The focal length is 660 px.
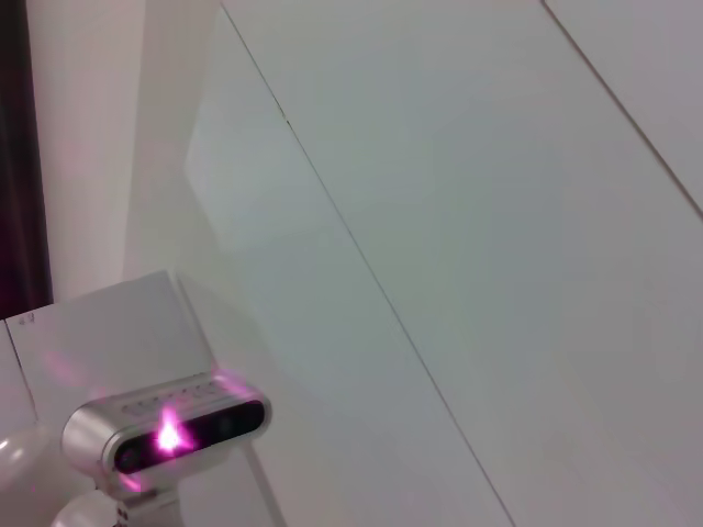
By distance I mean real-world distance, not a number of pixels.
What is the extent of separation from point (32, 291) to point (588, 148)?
2951mm

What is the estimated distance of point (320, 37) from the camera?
69.9 centimetres

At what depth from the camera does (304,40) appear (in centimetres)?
72.4

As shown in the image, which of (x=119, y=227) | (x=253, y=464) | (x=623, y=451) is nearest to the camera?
(x=623, y=451)

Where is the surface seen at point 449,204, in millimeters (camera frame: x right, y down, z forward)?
(83, -55, 604)

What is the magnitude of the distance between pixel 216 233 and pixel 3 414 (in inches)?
23.60

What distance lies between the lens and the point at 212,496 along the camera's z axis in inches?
52.07

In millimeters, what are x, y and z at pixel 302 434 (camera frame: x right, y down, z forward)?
(-90, 271, 1070)

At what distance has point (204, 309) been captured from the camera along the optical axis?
133.1cm

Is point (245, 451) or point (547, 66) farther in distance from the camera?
point (245, 451)

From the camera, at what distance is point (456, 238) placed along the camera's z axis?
0.61m

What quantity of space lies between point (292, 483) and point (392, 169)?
730 mm

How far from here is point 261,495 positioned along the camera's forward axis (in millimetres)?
1339

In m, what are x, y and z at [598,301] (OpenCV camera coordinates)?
(0.178, 0.027, 0.499)

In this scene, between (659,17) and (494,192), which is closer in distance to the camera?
(659,17)

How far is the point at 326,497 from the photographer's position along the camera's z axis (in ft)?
3.47

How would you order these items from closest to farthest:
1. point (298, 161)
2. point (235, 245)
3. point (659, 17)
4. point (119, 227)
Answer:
point (659, 17), point (298, 161), point (235, 245), point (119, 227)

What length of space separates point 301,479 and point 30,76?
5.533 feet

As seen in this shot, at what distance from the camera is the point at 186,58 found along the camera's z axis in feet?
3.35

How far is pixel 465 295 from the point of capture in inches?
24.55

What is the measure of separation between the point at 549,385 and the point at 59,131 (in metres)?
1.81

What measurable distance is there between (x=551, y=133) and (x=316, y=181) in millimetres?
359

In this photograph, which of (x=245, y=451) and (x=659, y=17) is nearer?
(x=659, y=17)
